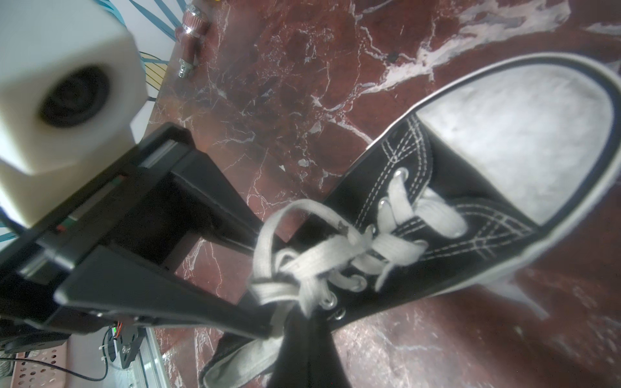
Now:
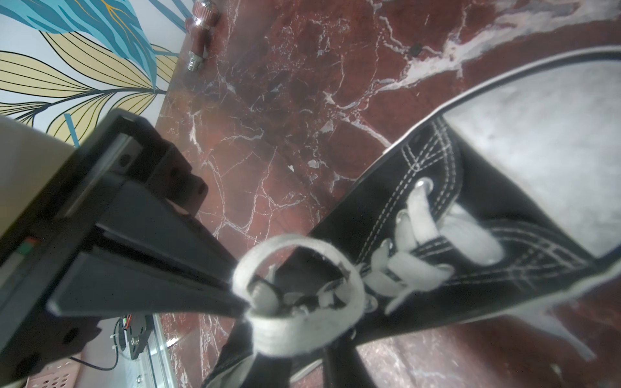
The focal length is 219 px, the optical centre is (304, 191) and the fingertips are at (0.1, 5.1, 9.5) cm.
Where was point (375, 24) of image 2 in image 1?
[357, 33]
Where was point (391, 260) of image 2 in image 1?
[375, 241]
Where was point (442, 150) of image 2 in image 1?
[415, 143]
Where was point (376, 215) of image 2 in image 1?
[361, 204]
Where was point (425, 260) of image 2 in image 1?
[403, 238]
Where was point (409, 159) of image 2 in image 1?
[388, 152]
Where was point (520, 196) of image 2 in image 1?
[478, 177]
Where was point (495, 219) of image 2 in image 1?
[459, 197]
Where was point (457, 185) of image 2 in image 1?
[428, 172]
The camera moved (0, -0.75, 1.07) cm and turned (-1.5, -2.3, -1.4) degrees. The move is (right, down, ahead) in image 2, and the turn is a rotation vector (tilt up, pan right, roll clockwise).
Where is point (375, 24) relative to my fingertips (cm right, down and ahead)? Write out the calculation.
Match in image 1: (357, 33)
Lens distortion: small
Without the rotation = (357, 33) rotated by (1.5, 2.3, 1.4) degrees = (372, 24)
Disparity in x = 372 - 375 = -3 px, too small to triangulate
Depth: about 17.5 cm
Right of the camera: about 5.7 cm
Down from the camera: about -12.5 cm
From the fingertips = (right, down, depth) - fingertips = (5.7, -12.5, 17.5) - (0.1, 5.1, 9.5) = (5.6, -17.6, 8.0) cm
If I closed now, would that point be between the fingertips? no
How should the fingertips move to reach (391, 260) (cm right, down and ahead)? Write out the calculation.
Match in image 1: (375, 241)
Lens distortion: small
Without the rotation = (375, 241) rotated by (1.5, 2.3, 1.4) degrees = (383, 237)
Disparity in y = 237 - 260 = -23 px
Pixels from centre = 237 - 191 = 46 px
Depth = (focal length * move down - pixels from centre * move ahead) / disparity = (219 * (-0.75) - 46 * 1.07) / (-23) = (-164.25 - 49.22) / (-23) = -213.47 / (-23) = 9.3 cm
Right of the camera: about 3.7 cm
Down from the camera: about 2.7 cm
From the fingertips = (right, down, depth) - fingertips = (3.7, 2.7, 9.3) - (0.1, 5.1, 9.5) = (3.6, -2.4, -0.2) cm
If I closed now, would that point be between the fingertips? no
